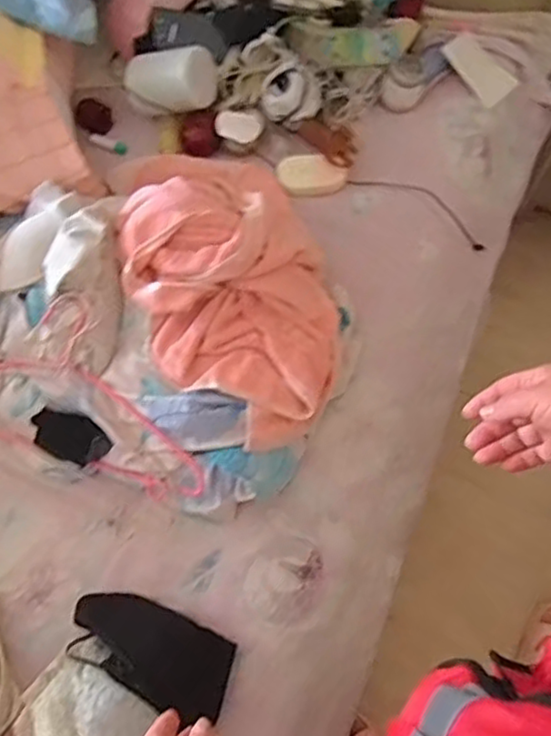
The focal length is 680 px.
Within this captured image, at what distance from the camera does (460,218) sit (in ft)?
3.519

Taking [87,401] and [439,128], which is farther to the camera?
[439,128]

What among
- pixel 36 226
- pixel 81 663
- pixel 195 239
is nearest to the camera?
pixel 81 663

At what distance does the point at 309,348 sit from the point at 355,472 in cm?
18.0

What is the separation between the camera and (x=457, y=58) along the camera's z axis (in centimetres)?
111.7

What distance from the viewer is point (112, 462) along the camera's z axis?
2.826 ft

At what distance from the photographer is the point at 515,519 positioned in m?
1.303

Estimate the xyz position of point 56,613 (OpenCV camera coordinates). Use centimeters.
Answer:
(-27.5, 30.9, 81.7)

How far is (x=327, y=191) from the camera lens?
105.2cm

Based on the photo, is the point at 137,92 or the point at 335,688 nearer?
the point at 335,688

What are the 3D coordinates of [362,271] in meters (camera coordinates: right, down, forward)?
(0.122, -0.137, 1.001)

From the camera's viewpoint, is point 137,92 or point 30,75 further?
point 137,92

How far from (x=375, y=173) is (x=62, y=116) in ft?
1.557

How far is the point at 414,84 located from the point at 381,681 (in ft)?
3.209

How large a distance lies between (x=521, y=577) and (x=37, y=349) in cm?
94.7

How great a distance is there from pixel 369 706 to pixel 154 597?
20.78 inches

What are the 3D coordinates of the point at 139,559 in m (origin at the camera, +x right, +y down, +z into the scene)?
(-0.176, 0.248, 0.853)

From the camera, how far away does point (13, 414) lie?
872 mm

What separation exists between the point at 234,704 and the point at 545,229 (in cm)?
115.2

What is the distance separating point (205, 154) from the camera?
1048 millimetres

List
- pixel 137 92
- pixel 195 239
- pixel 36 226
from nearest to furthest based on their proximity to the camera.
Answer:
pixel 195 239 < pixel 36 226 < pixel 137 92

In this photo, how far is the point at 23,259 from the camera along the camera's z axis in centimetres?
91.1

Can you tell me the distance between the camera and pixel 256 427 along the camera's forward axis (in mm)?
837
